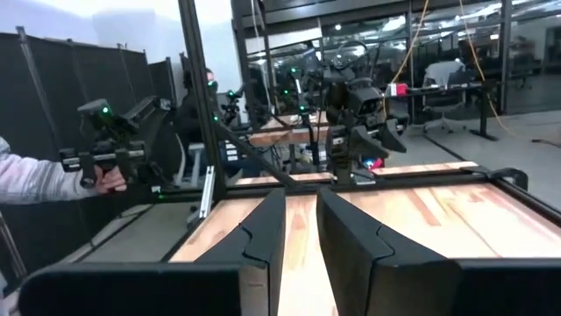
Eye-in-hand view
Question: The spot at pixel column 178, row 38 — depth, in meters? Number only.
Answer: 3.655

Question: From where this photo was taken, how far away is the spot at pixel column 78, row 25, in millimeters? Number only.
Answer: 3258

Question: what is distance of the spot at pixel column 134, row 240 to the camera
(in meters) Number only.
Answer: 2.450

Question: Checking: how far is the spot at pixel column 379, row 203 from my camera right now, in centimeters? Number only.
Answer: 69.1

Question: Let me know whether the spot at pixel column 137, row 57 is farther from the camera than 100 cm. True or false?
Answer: True.

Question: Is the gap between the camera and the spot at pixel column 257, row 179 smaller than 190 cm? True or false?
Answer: True.

